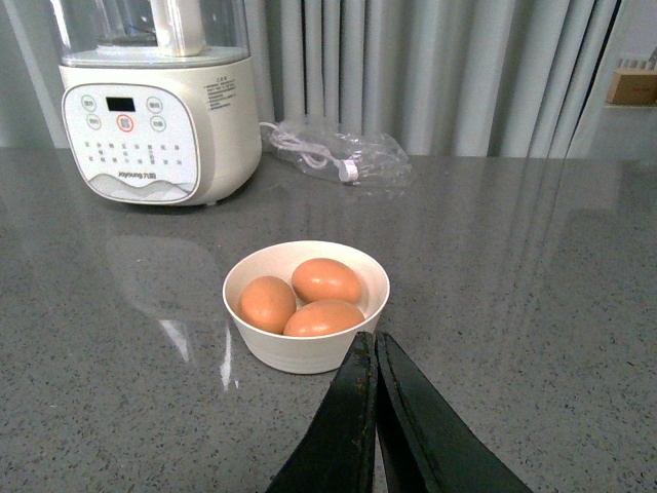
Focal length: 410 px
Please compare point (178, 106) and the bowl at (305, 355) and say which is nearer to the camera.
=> The bowl at (305, 355)
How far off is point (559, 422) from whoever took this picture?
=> Around 0.248 m
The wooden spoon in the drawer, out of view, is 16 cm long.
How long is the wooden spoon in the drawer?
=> 16 cm long
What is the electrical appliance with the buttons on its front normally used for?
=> It is normally used for preparing food or drinks in the kitchen.
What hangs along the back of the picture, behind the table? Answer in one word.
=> Curtain
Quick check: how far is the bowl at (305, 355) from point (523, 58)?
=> Around 0.614 m
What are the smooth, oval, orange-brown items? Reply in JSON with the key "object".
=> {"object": "eggs"}
